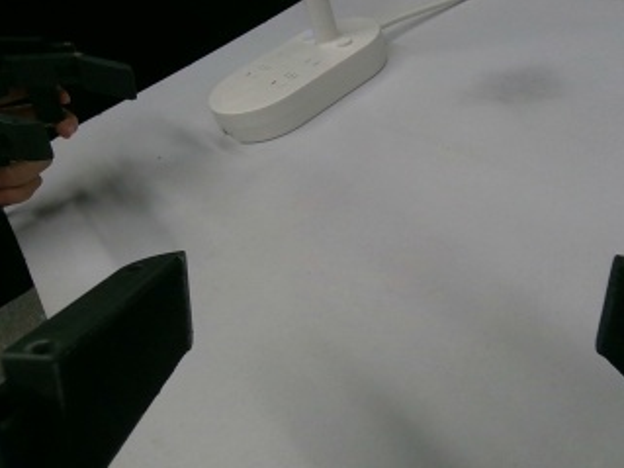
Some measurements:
**Question:** Is the spot at pixel (108, 343) farther from the camera than the spot at pixel (452, 259), or is it the other way around?
**Answer:** spot at pixel (452, 259)

**Question:** distance the spot at pixel (132, 439) and the spot at pixel (452, 259)
Give it in cm. Round it. Digits only.
**Answer:** 18

**Question:** The spot at pixel (249, 126) is how far from the camera? Give it in cm. Round it. Digits only.
**Answer:** 35

**Question:** I'd like to know how much farther the spot at pixel (611, 108) is than the spot at pixel (583, 198) from where the camera is. Give it in cm. Round it. Digits only.
**Answer:** 4

**Question:** The spot at pixel (538, 314) closer than 10 centimetres to the lens?
**Answer:** no

**Question:** Can you tell how far the spot at pixel (132, 439) is from the camera? Give it in cm. Round it. Digits only.
**Answer:** 21

